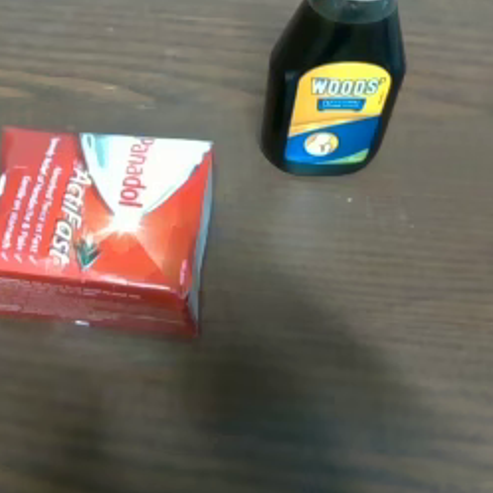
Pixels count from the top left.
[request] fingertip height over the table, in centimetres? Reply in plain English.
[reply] The tips are 12.3 cm up.
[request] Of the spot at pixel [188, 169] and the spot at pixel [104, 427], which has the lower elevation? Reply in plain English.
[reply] It's the spot at pixel [104, 427].
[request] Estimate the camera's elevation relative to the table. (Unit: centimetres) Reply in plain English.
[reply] It's 21.7 cm up.
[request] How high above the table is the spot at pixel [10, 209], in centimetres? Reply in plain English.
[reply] Its height is 3.5 cm.
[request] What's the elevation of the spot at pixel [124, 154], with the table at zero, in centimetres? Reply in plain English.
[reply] It's 3.6 cm up.
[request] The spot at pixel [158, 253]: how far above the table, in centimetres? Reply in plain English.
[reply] Its height is 3.3 cm.
